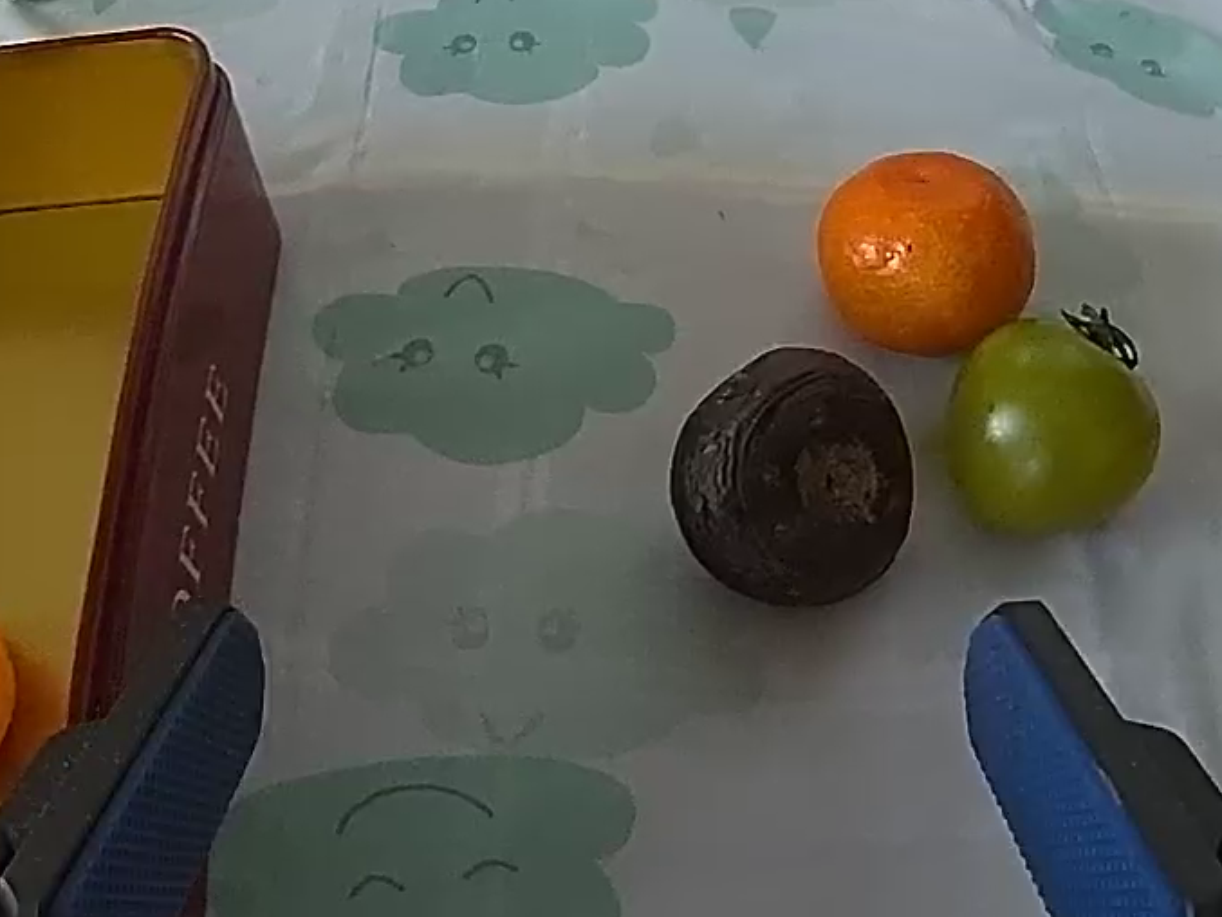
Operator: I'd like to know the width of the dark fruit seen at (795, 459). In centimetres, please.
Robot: The dark fruit seen at (795, 459): about 3.9 centimetres.
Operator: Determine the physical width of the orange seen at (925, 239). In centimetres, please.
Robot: I'd put it at 4.0 centimetres.
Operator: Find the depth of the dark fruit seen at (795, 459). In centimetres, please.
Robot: That's 16.6 centimetres.
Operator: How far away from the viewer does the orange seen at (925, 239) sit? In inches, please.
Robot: 7.4 inches.
